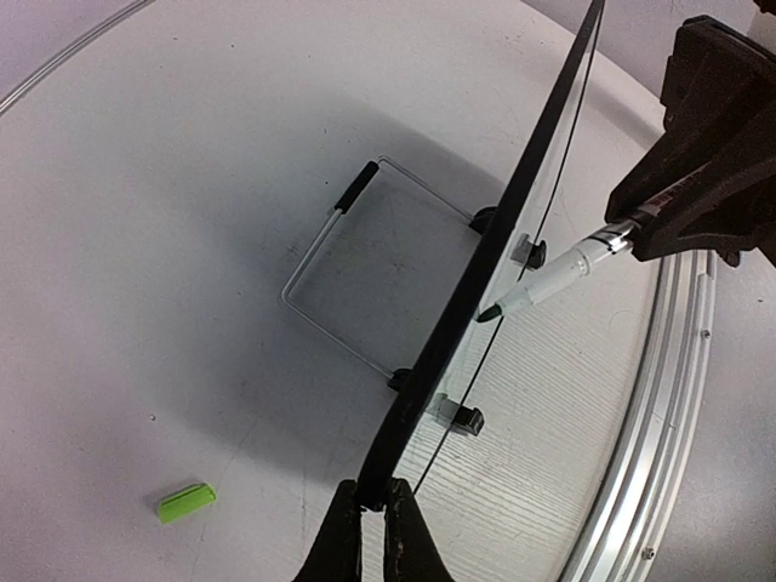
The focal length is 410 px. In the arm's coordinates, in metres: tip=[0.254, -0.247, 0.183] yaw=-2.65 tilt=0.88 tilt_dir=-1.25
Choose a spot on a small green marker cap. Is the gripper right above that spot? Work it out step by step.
Small green marker cap: pixel (198, 496)
Spot straight below the gripper: (324, 468)
Offset right in the image ~ -0.085 m
Offset up in the image ~ -0.025 m
Image right, in the arm's axes = (cos(yaw), sin(yaw)) = (cos(-2.65), sin(-2.65)) = (-0.882, -0.472)
Image up, in the arm's axes = (-sin(yaw), cos(yaw)) = (0.472, -0.882)
Move = offset right * image right + offset up * image up = -0.085 * (-0.882, -0.472) + (-0.025) * (0.472, -0.882) = (0.063, 0.062) m
New position = tip + move = (0.254, -0.247) + (0.063, 0.062) = (0.317, -0.185) m
Length of the move = sqrt(0.063**2 + 0.062**2) = 0.088 m
Lined up (within 0.02 m)? 0.088 >= 0.02, so no
